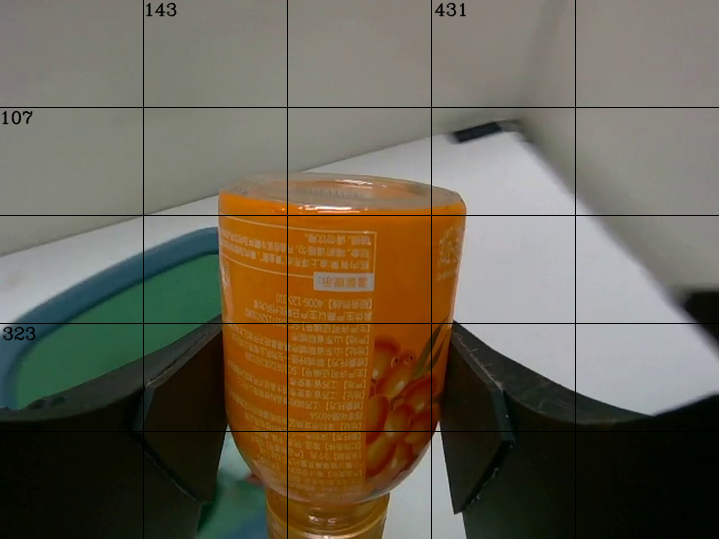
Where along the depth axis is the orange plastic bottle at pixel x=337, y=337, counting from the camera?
Approximately 9.8 cm.
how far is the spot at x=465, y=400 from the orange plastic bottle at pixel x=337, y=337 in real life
Approximately 3.4 cm.
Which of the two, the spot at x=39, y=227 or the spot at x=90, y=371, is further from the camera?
The spot at x=39, y=227.
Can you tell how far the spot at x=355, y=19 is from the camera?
Approximately 57.0 cm.
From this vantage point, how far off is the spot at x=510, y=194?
Approximately 70.1 cm.
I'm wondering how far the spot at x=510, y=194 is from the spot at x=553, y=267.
Approximately 14.2 cm.
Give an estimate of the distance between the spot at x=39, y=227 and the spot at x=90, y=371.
Approximately 41.5 cm.
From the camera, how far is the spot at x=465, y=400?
Approximately 10.3 cm.
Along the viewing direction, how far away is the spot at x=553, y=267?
Approximately 62.8 cm.
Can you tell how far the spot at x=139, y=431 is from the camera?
Approximately 7.8 cm.
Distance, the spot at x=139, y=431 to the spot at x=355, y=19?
Approximately 61.1 cm.
